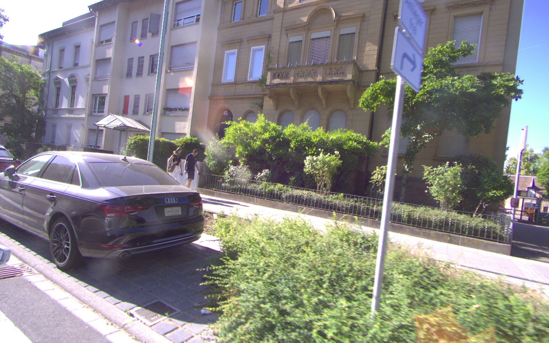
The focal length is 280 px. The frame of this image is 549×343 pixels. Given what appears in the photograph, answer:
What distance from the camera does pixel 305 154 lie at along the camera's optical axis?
10978 mm

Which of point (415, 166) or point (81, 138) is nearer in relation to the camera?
point (415, 166)

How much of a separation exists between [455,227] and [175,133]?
16.0 metres

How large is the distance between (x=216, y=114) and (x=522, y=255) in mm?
15618

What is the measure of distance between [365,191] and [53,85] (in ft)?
110

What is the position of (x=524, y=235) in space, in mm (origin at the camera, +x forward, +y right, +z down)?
(10847, 9549, 2086)

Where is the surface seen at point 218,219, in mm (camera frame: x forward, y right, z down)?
(7081, -1441, 985)

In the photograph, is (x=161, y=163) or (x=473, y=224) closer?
(x=473, y=224)

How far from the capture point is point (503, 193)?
8.13 meters

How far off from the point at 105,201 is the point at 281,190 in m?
7.48

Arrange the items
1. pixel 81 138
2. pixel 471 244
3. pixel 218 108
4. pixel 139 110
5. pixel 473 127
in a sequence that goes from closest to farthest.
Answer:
pixel 471 244 < pixel 473 127 < pixel 218 108 < pixel 139 110 < pixel 81 138

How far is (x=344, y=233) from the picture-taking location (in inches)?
185

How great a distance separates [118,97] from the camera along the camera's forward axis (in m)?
22.8

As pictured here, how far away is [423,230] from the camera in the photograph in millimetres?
7510

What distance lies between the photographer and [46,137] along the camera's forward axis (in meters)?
29.7

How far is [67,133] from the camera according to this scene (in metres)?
27.7

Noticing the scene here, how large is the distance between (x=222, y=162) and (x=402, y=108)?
1001 centimetres

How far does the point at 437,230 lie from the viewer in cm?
743

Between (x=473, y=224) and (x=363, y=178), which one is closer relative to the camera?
(x=473, y=224)

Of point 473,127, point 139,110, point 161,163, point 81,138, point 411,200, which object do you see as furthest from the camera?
point 81,138

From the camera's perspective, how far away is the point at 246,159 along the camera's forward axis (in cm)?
1360

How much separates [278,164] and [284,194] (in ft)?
9.80

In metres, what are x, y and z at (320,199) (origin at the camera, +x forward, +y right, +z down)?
(9.21, 1.48, 0.63)
